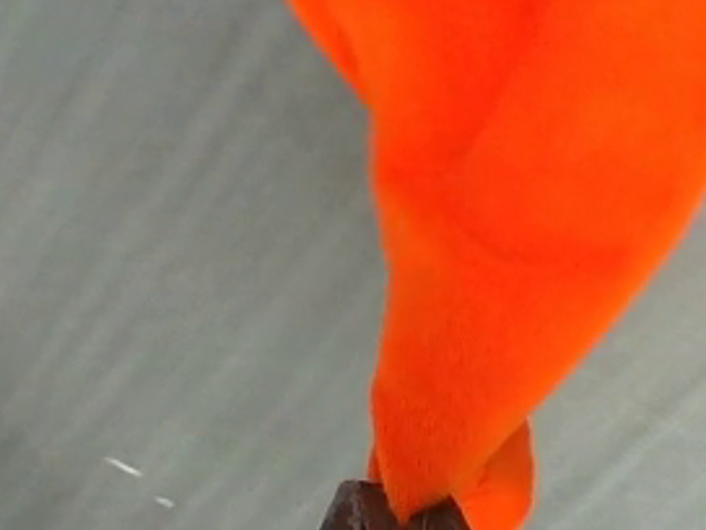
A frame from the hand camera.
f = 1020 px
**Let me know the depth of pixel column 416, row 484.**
~13.7 cm

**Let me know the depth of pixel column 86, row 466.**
~34.8 cm

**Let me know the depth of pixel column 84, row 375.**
~33.8 cm

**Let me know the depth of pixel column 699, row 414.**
~26.9 cm

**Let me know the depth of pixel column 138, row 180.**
~31.1 cm

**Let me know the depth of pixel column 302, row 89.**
~28.6 cm

